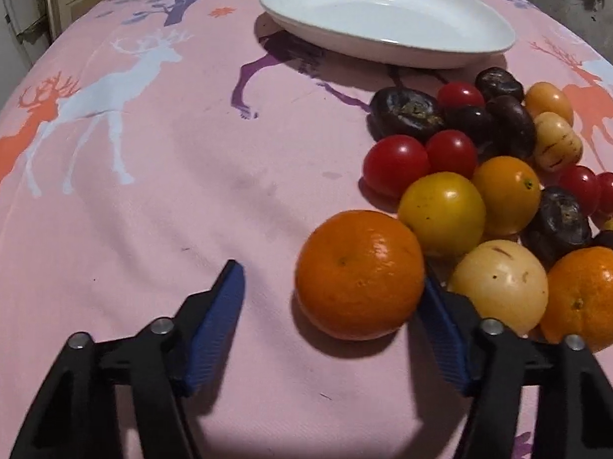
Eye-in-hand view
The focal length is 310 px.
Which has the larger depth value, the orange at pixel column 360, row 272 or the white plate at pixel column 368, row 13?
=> white plate
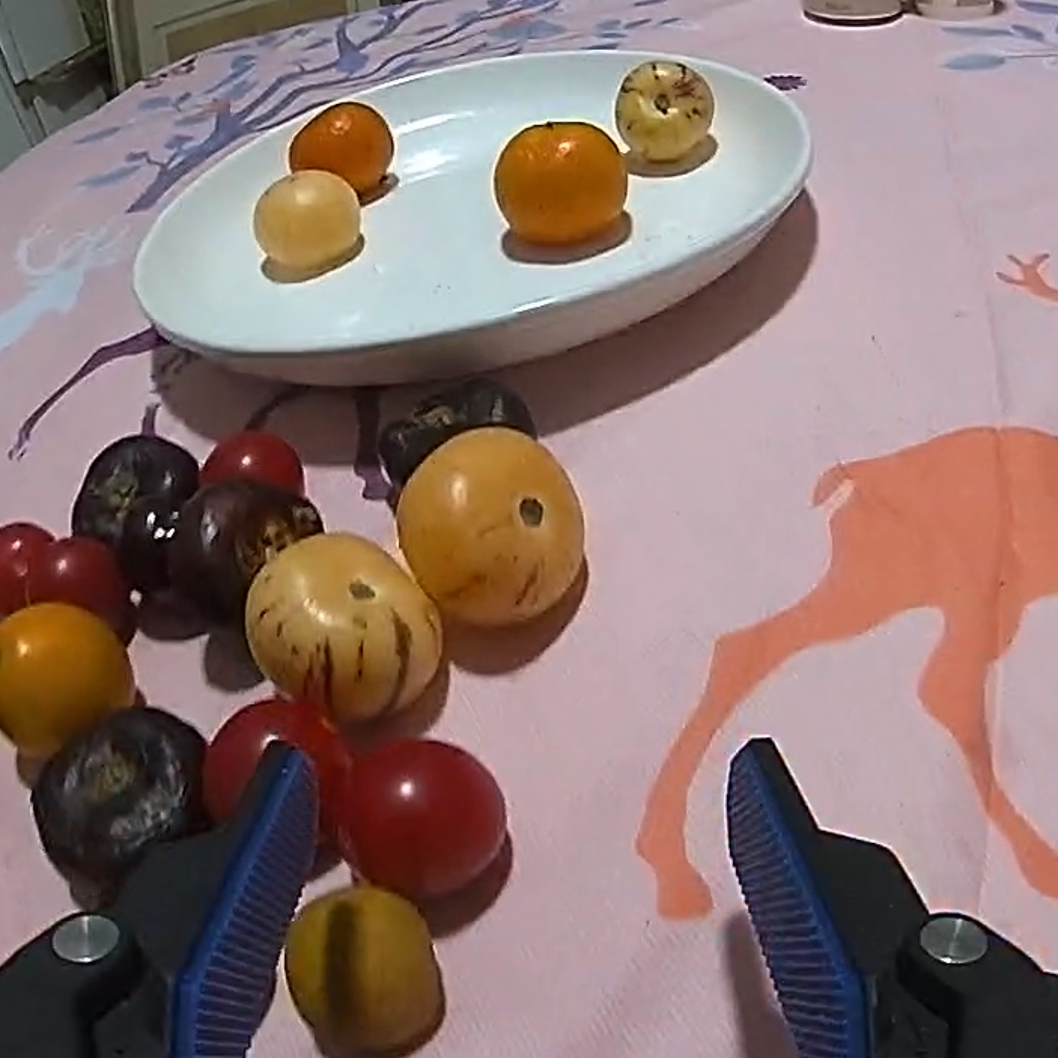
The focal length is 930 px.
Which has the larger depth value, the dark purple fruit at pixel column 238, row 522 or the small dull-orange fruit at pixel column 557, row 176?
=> small dull-orange fruit
